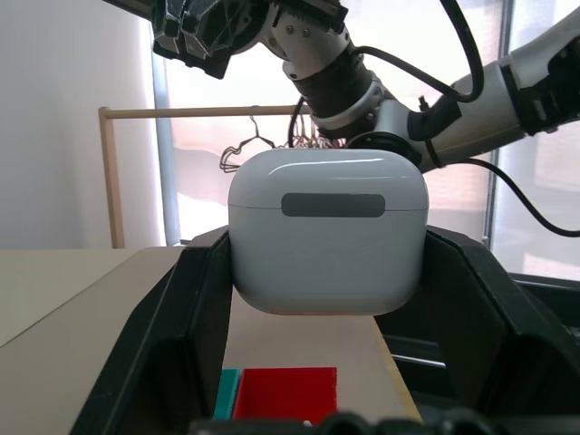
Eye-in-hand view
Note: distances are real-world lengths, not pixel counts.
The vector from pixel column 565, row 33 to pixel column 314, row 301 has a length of 284 millimeters.
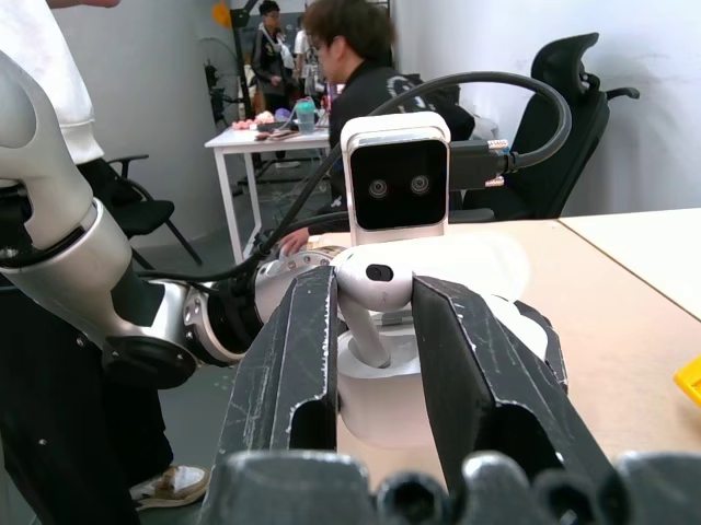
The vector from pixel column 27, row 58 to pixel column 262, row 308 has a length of 819 millimeters.
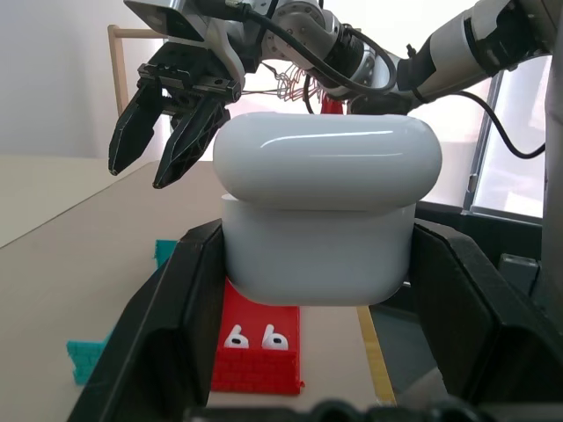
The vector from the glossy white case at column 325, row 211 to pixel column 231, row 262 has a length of 29 millimeters.
